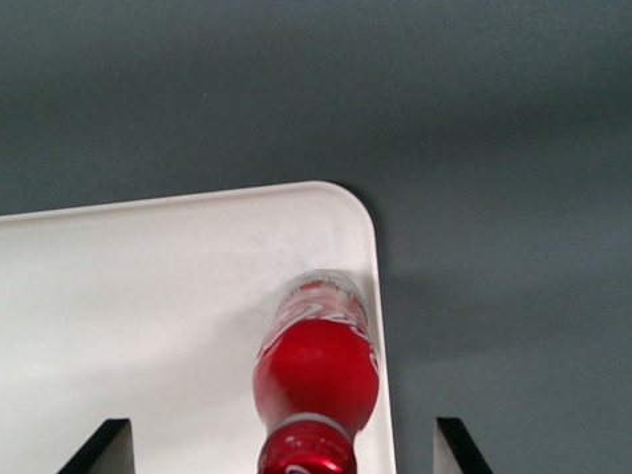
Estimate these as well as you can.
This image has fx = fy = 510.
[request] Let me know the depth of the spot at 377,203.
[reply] 11.9 inches.
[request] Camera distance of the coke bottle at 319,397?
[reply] 7.0 inches.
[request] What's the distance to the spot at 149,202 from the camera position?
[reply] 11.8 inches.
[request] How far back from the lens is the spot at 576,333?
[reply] 12.2 inches.
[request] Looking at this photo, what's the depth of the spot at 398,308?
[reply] 12.2 inches.
